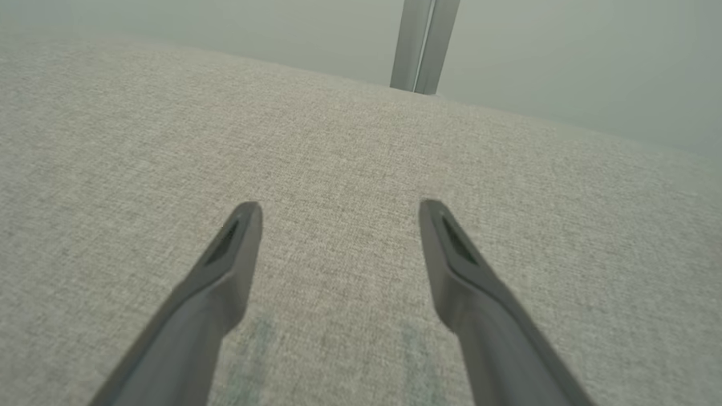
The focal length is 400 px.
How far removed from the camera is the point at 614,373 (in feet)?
0.431

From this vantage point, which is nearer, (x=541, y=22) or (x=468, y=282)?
(x=468, y=282)

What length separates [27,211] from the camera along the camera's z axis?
14.6cm

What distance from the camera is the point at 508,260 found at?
0.162 m

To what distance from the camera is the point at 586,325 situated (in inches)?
5.66

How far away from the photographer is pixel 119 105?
8.53 inches

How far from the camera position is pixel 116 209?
15.5cm

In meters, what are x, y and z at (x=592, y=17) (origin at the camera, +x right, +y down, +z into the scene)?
(0.250, -0.201, 0.431)

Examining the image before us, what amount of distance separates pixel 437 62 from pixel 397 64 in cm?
5.3

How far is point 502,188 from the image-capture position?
19.8 cm

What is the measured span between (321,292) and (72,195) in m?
0.116

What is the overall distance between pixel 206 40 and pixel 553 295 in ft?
1.923

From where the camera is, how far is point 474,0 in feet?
1.498

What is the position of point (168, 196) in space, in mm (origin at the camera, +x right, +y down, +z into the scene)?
(-84, -3, 164)

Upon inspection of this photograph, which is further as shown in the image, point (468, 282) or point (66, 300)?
point (66, 300)

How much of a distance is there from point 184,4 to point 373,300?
576mm

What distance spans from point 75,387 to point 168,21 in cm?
60.1

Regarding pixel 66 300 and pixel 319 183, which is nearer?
pixel 66 300

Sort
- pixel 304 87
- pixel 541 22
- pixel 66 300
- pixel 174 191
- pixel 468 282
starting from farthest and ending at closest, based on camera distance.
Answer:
pixel 541 22
pixel 304 87
pixel 174 191
pixel 66 300
pixel 468 282

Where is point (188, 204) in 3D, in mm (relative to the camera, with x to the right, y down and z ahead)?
(-74, 1, 162)

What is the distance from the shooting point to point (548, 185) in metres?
0.206

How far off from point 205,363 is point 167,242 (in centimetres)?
8.8

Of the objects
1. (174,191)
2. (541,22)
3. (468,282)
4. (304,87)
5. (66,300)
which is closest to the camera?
(468,282)
